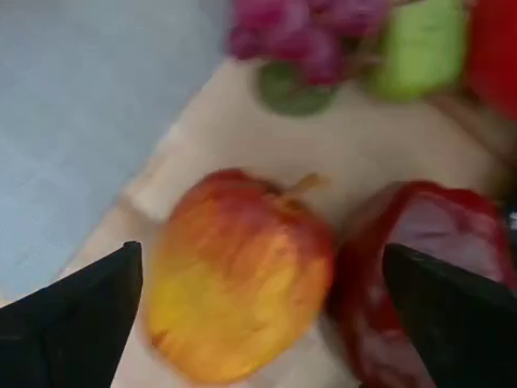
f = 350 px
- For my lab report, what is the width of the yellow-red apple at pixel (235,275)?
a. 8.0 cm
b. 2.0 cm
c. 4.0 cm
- a. 8.0 cm
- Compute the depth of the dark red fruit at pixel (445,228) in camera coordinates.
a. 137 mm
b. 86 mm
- a. 137 mm
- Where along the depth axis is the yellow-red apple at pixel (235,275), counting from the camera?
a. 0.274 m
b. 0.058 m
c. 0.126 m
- c. 0.126 m
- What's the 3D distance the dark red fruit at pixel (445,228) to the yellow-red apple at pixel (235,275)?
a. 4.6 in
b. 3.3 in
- b. 3.3 in
